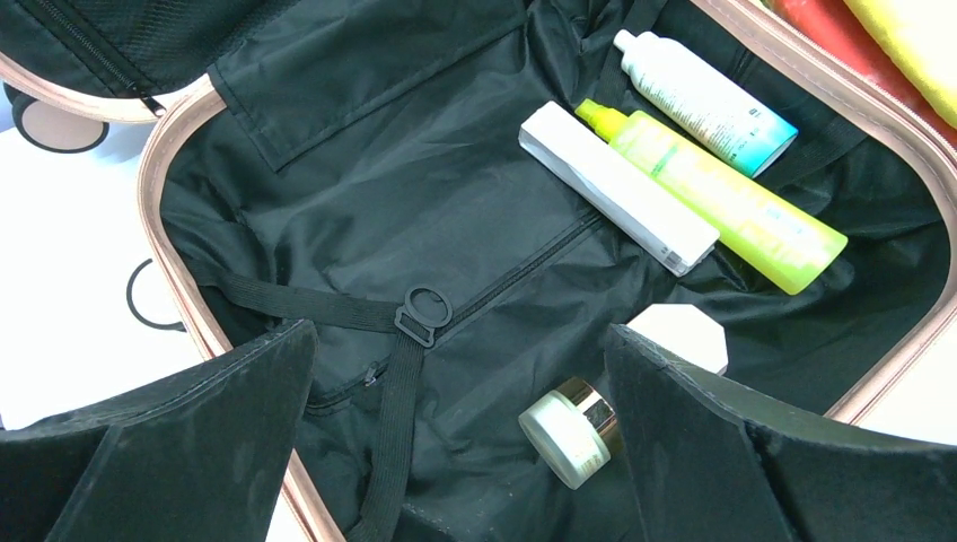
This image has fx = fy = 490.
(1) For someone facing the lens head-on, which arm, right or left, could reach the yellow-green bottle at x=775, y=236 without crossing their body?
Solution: left
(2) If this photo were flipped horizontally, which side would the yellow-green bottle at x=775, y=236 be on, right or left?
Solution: left
